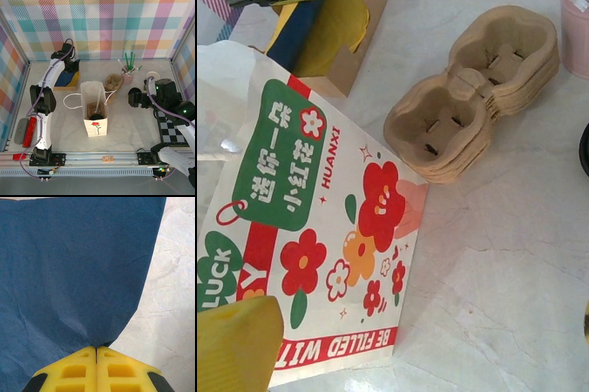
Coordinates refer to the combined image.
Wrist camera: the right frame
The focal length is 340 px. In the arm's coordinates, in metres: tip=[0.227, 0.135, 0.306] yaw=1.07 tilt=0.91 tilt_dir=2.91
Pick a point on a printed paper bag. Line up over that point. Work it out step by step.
Printed paper bag: at (283, 209)
Spot straight below the gripper: (526, 324)
Gap right in the picture ≈ -0.130 m
Gap up in the picture ≈ 0.070 m
Picture right, in the arm's axes = (cos(yaw), sin(yaw)) = (cos(1.07), sin(1.07)) = (0.480, 0.877)
Picture up, in the arm's axes = (-sin(yaw), cos(yaw)) = (-0.877, 0.480)
Move = gap right · picture right + gap up · picture up = -0.130 · (0.480, 0.877) + 0.070 · (-0.877, 0.480) = (-0.124, -0.080) m
Target = tip + move = (0.227, 0.135) + (-0.124, -0.080) = (0.103, 0.055) m
Distance to move = √((-0.124)² + (-0.080)²) = 0.148 m
Lined up to begin with (within 0.02 m)? 0.148 ≥ 0.02, so no
